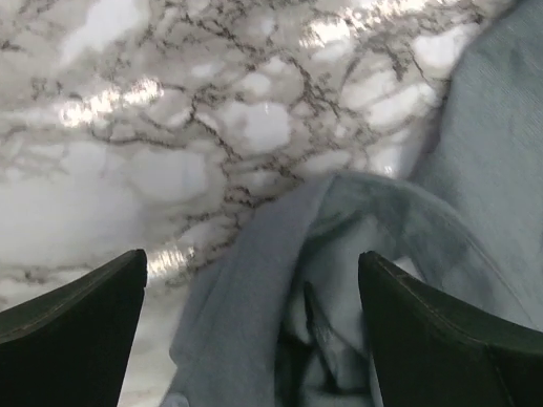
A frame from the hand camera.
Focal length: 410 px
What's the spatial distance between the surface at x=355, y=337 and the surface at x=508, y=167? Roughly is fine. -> 11 cm
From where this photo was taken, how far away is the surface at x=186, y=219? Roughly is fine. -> 18 cm
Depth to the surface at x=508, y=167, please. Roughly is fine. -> 19 cm
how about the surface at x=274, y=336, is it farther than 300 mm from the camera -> Nope
